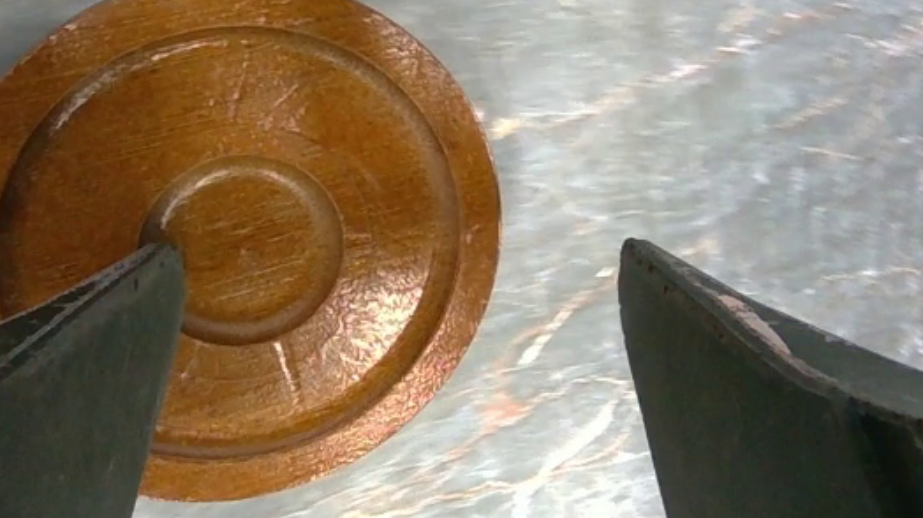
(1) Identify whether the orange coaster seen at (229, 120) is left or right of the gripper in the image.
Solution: That's left.
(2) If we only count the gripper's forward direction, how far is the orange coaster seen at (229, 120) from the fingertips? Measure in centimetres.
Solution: 1.7 centimetres from the fingertips.
